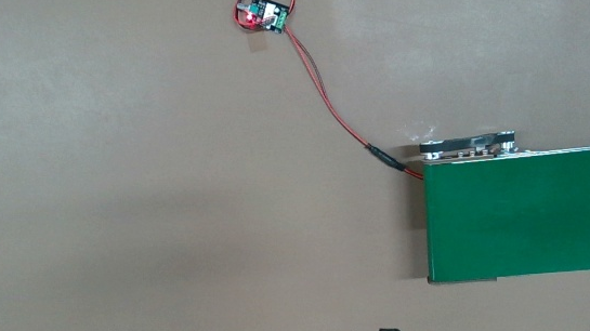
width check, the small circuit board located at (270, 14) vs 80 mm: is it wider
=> No.
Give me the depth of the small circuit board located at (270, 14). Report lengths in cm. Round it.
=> 53 cm.
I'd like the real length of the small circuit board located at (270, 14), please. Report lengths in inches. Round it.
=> 2 in.
